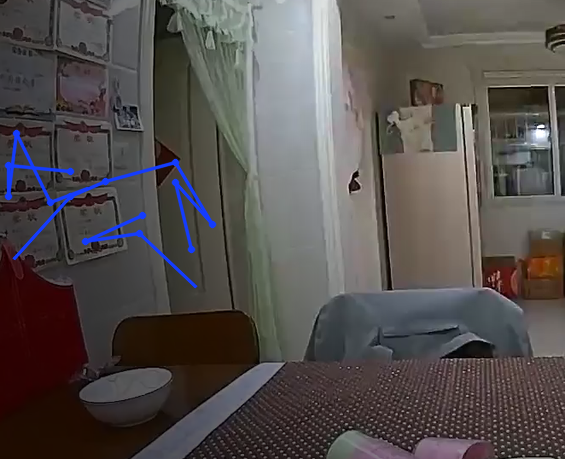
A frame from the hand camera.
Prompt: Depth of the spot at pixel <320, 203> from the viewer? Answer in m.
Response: 2.68

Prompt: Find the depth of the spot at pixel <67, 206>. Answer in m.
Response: 1.47

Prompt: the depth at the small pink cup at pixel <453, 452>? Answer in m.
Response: 0.44

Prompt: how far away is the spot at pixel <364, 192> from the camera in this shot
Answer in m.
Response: 3.52

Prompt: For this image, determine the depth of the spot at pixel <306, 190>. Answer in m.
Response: 2.70

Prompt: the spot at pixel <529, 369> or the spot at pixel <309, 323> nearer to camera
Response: spot at pixel <529, 369>

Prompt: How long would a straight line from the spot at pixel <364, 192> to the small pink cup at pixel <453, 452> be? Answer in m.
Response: 3.13

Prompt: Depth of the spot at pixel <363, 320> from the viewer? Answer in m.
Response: 1.21

